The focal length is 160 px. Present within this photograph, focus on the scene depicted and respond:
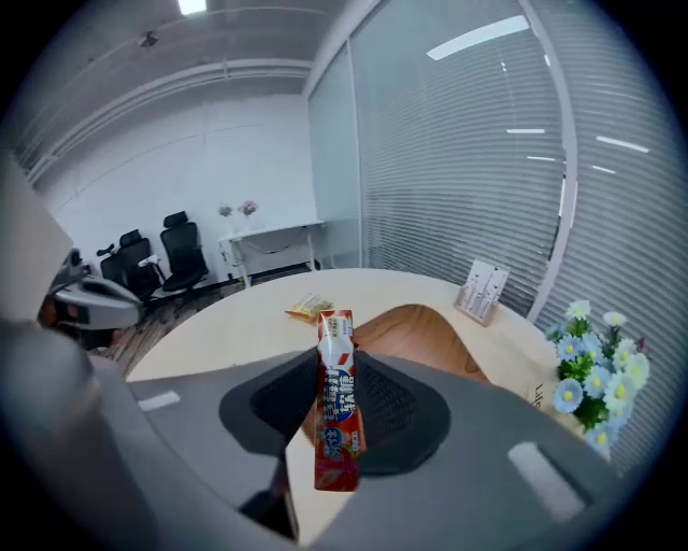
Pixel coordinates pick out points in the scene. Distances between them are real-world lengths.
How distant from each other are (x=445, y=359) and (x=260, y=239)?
219.7 centimetres

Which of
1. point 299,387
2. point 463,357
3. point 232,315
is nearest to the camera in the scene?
point 299,387

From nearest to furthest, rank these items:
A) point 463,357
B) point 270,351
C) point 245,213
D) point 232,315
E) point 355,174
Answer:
point 463,357 < point 270,351 < point 232,315 < point 355,174 < point 245,213

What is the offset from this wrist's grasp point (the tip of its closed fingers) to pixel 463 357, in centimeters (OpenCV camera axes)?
(17.9, 6.7, 7.5)

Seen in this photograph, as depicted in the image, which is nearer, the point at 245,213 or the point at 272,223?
the point at 245,213

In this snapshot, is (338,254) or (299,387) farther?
(338,254)

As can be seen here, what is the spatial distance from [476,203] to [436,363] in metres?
0.563

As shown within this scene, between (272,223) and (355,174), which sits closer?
(355,174)

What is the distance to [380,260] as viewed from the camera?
42.98 inches

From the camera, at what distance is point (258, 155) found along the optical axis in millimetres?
1572

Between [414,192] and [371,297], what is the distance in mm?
580

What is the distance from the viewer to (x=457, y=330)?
30.1 cm

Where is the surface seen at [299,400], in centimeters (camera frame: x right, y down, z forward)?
(-2.6, 7.9, 8.3)

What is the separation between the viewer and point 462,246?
546 mm

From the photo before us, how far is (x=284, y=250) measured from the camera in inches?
84.22

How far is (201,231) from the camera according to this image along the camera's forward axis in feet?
5.477

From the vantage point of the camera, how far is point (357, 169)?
40.39 inches

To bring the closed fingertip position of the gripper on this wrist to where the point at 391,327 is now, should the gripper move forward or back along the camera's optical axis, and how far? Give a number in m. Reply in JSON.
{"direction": "forward", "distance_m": 0.152}

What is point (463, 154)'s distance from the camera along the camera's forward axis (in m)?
0.428

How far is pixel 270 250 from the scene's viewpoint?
6.805ft

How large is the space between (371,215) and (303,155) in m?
1.428

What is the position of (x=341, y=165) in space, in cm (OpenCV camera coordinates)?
(-0.3, -89.3, 120.1)

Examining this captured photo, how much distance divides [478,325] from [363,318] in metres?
0.278

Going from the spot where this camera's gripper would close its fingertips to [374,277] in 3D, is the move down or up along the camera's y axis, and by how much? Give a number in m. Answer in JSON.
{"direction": "up", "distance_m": 0.038}

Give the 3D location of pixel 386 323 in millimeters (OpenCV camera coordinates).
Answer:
(75, 85, 261)

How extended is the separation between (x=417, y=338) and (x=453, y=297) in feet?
0.856

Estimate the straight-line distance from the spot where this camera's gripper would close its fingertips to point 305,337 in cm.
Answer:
24.5
